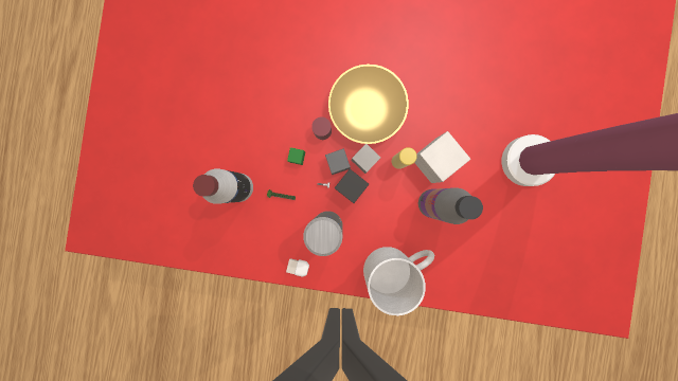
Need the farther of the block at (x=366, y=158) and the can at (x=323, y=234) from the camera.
block
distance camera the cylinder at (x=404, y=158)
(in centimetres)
43.4
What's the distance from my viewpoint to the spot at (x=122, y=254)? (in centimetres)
51.1
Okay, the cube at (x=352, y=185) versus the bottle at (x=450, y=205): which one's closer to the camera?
bottle
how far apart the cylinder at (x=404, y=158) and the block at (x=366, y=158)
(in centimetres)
6.8
